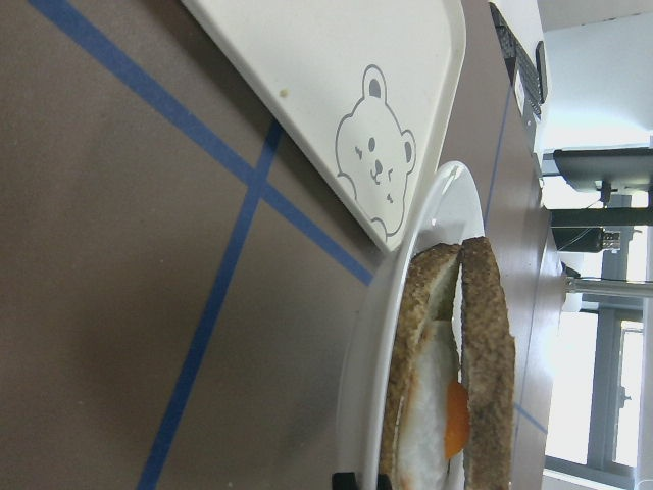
viewer distance to the spot at (318, 255): 29.8 cm.
3D dist the spot at (422, 402) to the spot at (6, 22): 19.8 cm.
far object the spot at (6, 22) vs the spot at (354, 153): The spot at (354, 153).
the spot at (422, 402) distance from lens: 19.2 cm.
the spot at (495, 232) to the spot at (318, 255) straight line: 42.6 cm.
